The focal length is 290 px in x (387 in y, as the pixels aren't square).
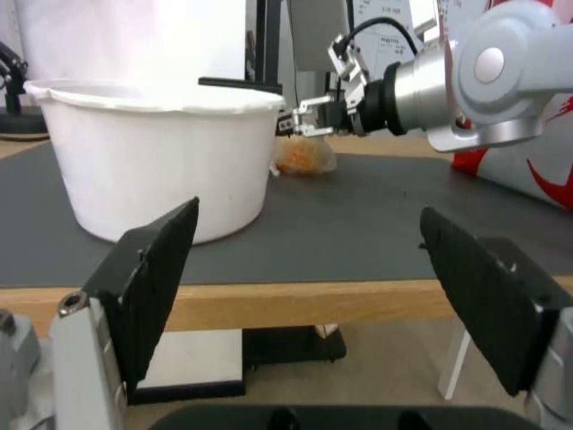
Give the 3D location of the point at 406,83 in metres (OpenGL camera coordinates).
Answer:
(0.142, 0.118, -0.339)

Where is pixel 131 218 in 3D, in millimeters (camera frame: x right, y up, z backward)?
(-130, -1, -242)

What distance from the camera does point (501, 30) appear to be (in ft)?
0.897

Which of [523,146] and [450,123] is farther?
[523,146]

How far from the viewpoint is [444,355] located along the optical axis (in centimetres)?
136.2

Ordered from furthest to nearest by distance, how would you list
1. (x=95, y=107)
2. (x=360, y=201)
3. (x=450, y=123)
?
(x=360, y=201)
(x=450, y=123)
(x=95, y=107)

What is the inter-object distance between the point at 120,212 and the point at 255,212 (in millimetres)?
131

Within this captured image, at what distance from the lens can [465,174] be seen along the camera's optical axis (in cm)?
56.3

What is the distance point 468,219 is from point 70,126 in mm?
430

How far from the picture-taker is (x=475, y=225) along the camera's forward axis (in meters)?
0.353

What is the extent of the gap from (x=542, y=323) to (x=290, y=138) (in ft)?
1.292

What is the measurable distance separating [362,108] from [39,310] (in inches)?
14.29

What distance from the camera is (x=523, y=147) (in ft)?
1.407

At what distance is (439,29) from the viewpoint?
32.3 cm

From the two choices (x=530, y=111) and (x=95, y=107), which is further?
(x=530, y=111)

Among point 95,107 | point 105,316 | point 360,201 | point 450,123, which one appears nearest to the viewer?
point 105,316

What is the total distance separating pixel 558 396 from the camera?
7.2cm

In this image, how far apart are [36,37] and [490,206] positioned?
39.85 inches

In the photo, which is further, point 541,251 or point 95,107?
point 541,251

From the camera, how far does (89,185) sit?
23.7cm

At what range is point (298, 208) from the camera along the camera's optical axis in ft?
1.185

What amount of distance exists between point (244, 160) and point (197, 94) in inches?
7.11

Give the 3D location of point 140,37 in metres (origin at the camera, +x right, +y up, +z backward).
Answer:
(-0.375, 0.347, -0.741)
